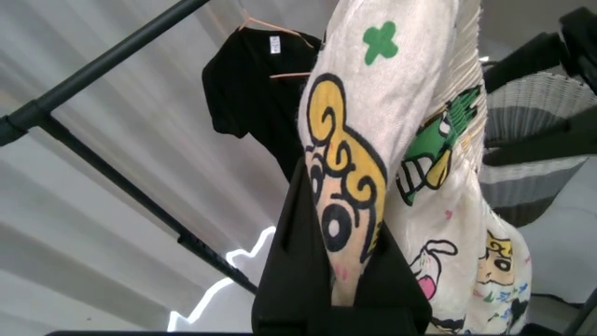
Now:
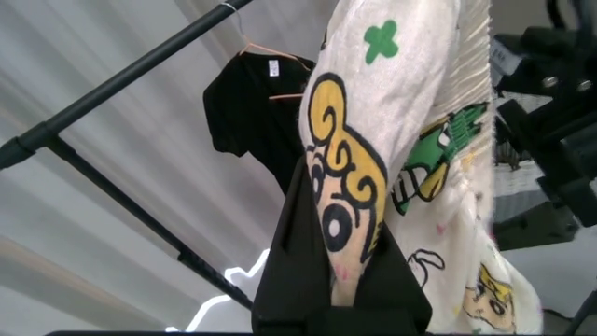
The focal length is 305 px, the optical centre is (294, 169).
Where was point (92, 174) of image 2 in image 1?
[88, 154]
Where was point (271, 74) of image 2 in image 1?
[273, 51]
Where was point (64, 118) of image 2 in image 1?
[56, 95]
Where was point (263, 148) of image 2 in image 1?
[265, 130]
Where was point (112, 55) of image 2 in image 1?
[107, 32]
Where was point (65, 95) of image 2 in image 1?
[60, 74]
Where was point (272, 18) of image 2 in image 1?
out of view
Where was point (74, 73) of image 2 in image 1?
[68, 50]
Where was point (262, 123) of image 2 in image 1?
[263, 103]
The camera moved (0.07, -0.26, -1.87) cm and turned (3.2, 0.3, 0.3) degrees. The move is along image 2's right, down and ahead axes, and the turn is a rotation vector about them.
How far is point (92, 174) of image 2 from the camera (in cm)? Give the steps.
Match in image 1: (88, 154)
Lens distortion: small
With the camera's turn undone = (88, 154) rotated by (-3.2, -0.3, -0.3) degrees = (86, 172)
Shift in x = 86 − 92 = -6 px, too small to triangulate
Estimated depth ≈ 52.6 cm
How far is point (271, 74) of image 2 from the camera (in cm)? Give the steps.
Match in image 1: (273, 51)
Lens distortion: small
With the camera's turn undone = (273, 51) rotated by (-3.2, -0.3, -0.3) degrees = (271, 70)
Shift in y = 70 − 74 = -4 px, too small to triangulate
Estimated depth ≈ 64.7 cm
